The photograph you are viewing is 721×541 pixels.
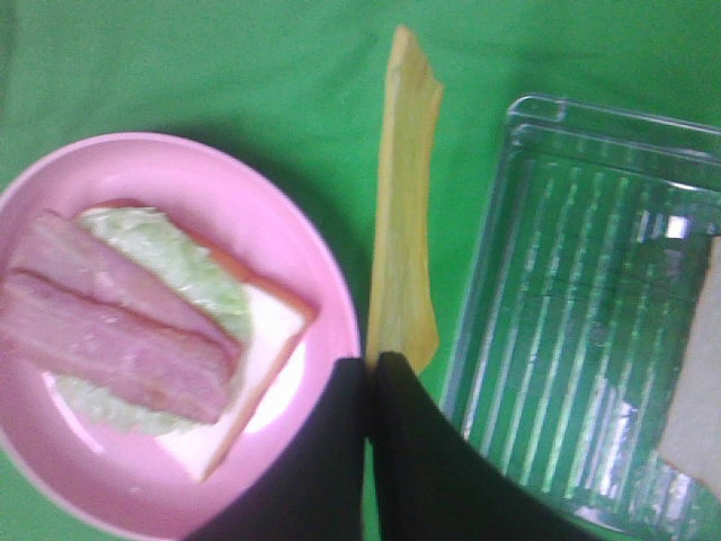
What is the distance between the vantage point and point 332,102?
0.290m

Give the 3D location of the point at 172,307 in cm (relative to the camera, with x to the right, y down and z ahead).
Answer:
(-9.1, 2.8, 27.4)

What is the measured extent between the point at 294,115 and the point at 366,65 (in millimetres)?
45

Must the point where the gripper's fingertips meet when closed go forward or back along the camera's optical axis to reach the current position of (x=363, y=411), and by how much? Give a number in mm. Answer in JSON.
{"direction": "back", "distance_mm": 24}

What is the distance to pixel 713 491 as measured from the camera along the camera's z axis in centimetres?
22.4

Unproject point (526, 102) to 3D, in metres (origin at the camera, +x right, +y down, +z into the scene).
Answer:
(0.074, -0.065, 0.250)

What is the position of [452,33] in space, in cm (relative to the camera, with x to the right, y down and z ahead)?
(4.5, -10.7, 28.0)

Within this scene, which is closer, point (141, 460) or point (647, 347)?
point (647, 347)

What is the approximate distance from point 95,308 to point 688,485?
30.2cm

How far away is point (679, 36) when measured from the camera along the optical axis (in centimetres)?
26.5

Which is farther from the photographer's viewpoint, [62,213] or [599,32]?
[62,213]

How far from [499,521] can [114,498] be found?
0.302 metres

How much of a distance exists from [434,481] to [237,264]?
23.0cm

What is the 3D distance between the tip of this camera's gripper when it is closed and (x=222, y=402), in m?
0.172

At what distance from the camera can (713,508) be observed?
0.276m

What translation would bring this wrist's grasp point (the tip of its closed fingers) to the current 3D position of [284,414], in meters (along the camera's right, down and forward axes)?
(-0.041, 0.057, 0.182)

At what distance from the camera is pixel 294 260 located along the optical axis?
294 millimetres

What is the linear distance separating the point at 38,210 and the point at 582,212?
0.274 metres

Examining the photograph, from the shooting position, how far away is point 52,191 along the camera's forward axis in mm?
291

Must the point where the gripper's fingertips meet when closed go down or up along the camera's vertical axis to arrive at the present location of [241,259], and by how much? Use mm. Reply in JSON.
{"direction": "up", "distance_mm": 26}

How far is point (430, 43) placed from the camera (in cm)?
28.1

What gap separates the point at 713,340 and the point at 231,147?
245 millimetres

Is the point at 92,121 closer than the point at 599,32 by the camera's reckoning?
No

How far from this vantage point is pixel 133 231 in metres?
0.278

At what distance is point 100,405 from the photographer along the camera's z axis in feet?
0.945
